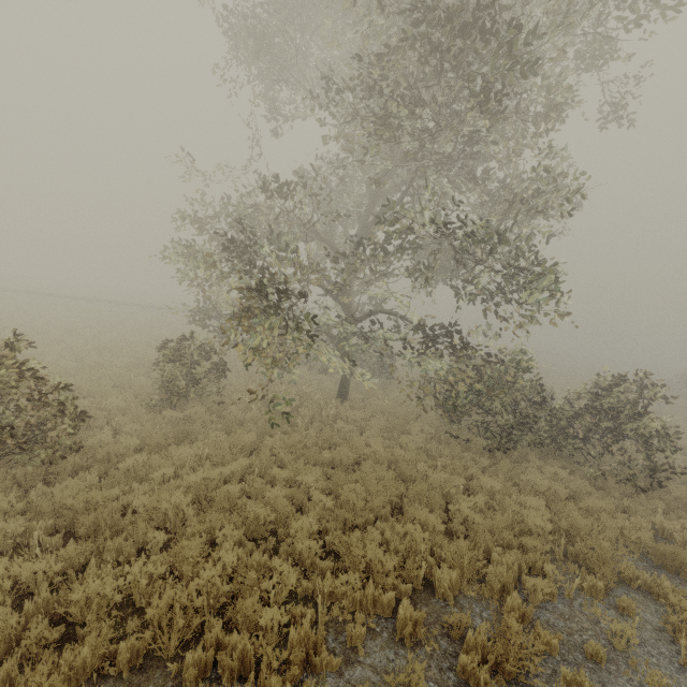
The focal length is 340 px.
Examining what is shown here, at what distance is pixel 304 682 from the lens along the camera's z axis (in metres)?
4.05

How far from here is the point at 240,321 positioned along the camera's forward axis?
7.94 m

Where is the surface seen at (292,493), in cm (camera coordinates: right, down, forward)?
(-113, 333, 764)

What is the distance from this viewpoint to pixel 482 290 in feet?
28.6

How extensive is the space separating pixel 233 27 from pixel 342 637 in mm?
16236

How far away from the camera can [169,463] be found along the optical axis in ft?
26.0

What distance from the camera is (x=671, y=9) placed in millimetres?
7184

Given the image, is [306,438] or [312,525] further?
[306,438]

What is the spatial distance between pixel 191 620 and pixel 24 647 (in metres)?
1.77

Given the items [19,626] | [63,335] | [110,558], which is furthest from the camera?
[63,335]

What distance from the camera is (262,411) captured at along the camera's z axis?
11414 millimetres

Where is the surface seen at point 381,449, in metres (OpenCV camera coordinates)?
(1.11, 3.07, 9.96)

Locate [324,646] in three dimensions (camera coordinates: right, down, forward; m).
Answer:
(-0.24, 3.84, 4.35)

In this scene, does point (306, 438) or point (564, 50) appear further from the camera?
point (306, 438)

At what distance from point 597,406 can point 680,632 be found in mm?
6927

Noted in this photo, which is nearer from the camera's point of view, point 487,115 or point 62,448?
point 487,115

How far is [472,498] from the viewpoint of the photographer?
8.20 meters

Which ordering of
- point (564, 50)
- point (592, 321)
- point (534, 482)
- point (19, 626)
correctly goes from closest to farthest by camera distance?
point (19, 626) < point (564, 50) < point (534, 482) < point (592, 321)

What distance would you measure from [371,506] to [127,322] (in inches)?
989

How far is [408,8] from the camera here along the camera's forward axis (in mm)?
5887

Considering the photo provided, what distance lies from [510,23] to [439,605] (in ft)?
30.9

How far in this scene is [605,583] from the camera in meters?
6.21
